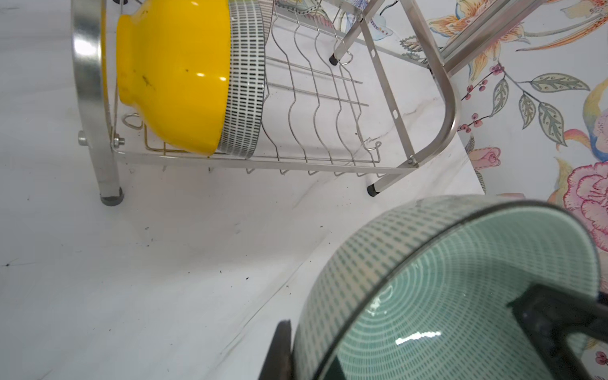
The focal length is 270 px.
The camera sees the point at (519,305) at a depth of 4.1 inches.
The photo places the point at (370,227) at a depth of 3.3 inches.
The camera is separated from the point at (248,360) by 9.2 inches.
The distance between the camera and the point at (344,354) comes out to 4.6 inches.
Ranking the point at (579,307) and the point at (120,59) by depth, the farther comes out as the point at (120,59).
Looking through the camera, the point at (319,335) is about 2.7 inches away.
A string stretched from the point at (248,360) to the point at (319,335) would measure 7.9 inches.
